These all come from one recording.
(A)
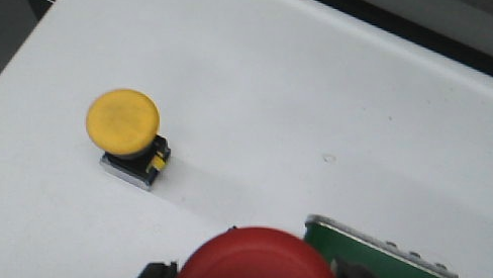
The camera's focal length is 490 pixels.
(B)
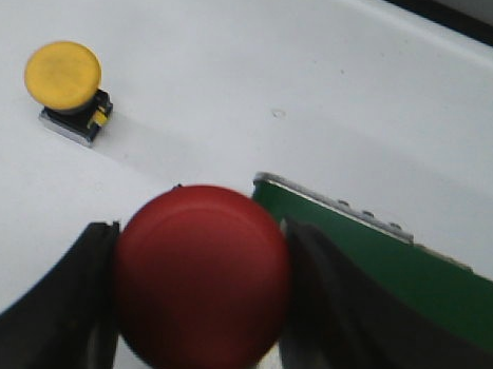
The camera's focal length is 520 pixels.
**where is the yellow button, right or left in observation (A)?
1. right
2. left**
2

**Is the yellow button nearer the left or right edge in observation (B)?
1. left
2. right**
1

